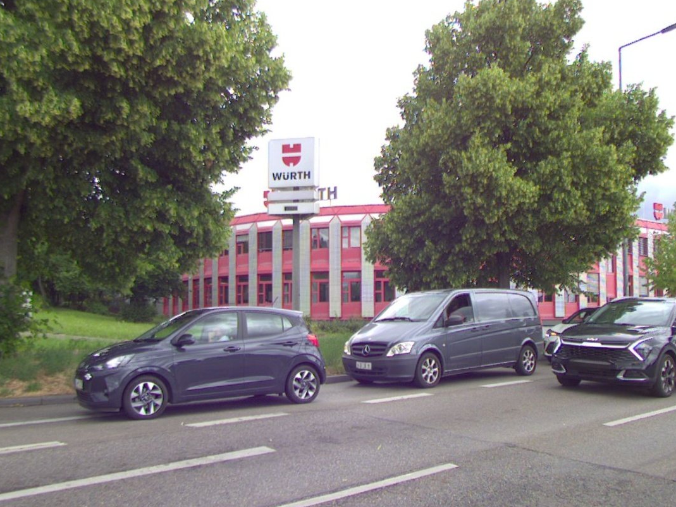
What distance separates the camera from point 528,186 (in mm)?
15726

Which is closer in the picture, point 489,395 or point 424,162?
point 489,395

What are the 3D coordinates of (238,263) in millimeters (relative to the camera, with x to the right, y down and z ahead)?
(-7090, 675, 44421)

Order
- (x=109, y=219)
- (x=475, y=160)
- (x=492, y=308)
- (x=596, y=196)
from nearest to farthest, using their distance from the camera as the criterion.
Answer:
(x=109, y=219) < (x=492, y=308) < (x=475, y=160) < (x=596, y=196)

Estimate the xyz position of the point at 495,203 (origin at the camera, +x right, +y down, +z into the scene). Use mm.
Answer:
(4020, -1209, 16248)

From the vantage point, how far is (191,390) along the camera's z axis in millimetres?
8507

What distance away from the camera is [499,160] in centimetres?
1630

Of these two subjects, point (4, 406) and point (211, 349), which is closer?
point (211, 349)

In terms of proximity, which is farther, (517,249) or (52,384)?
(517,249)

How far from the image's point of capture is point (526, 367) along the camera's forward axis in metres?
13.4

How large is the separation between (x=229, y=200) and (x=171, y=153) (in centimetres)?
172

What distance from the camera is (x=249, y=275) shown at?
4342 cm

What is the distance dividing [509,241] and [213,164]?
1176 centimetres

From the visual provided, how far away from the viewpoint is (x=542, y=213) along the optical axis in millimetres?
17592

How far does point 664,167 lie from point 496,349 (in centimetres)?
1058

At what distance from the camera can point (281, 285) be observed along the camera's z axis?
41922 millimetres

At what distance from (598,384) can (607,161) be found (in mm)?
7962

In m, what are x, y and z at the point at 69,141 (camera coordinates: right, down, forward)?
(-4.01, -1.60, 9.37)

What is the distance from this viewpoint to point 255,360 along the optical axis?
899 cm

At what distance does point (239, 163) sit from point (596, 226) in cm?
1373

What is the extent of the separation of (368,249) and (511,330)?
29.4ft

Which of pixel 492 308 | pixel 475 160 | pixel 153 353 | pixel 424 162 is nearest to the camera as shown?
pixel 153 353

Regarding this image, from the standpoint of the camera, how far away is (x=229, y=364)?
8.81m
